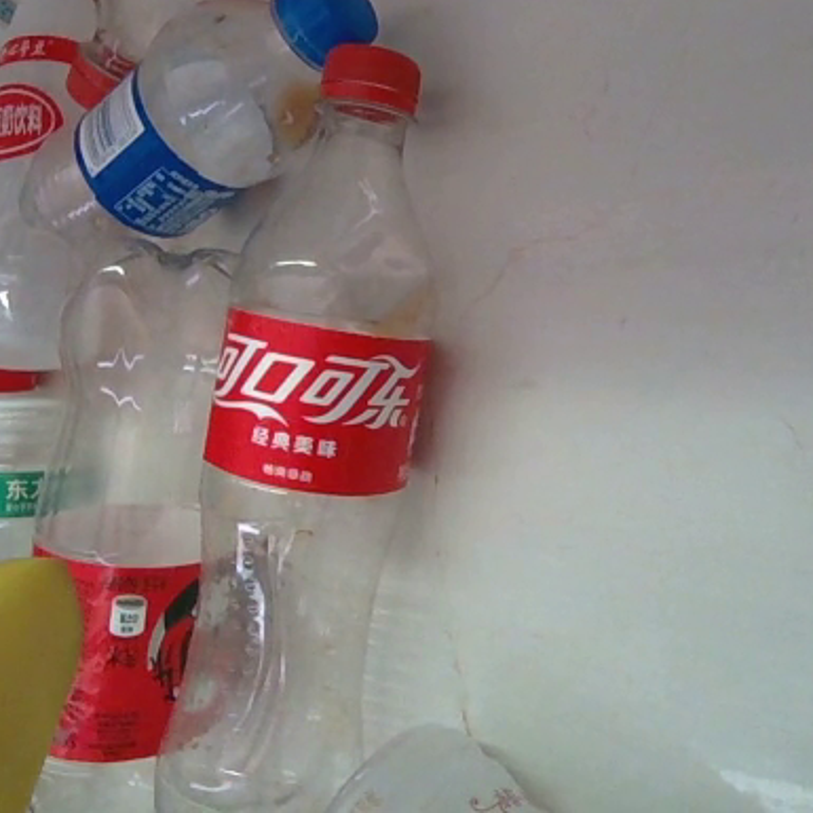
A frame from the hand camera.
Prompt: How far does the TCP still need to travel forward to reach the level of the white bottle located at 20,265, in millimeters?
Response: 235

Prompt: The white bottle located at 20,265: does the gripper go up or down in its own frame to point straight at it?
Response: down

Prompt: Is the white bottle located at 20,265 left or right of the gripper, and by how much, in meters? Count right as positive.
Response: -0.185

